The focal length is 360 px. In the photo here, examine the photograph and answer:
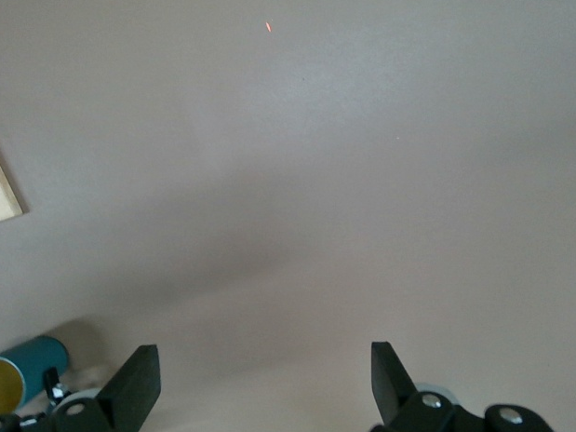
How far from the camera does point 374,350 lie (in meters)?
0.145

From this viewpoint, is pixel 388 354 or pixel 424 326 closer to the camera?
pixel 388 354

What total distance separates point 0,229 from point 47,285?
4.08 inches

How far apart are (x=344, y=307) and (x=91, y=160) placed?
430mm

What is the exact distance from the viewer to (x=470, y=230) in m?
0.538

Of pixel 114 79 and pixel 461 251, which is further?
pixel 461 251

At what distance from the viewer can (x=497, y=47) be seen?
479 millimetres

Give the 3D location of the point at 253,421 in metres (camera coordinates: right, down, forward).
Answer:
(-0.059, 0.350, 0.609)

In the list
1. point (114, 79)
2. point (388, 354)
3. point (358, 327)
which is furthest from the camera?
point (358, 327)

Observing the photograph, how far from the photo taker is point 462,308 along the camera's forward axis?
1.863ft

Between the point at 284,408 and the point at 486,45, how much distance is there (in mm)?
630

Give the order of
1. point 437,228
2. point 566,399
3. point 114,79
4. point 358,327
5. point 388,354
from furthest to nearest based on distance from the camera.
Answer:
1. point 566,399
2. point 358,327
3. point 437,228
4. point 114,79
5. point 388,354

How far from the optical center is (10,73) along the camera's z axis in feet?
1.554

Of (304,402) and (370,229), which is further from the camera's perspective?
(304,402)

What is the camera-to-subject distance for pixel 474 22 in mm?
472

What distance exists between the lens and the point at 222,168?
510 mm

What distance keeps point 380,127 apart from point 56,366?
23.32 inches

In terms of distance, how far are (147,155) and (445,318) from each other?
51.8cm

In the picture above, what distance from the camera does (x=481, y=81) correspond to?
48.9 cm

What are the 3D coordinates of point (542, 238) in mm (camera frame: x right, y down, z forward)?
(391, 35, 544)

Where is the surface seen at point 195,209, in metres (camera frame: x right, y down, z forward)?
(-0.133, -0.010, 0.522)

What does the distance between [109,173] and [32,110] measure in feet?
0.417

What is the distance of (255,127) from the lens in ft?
1.631
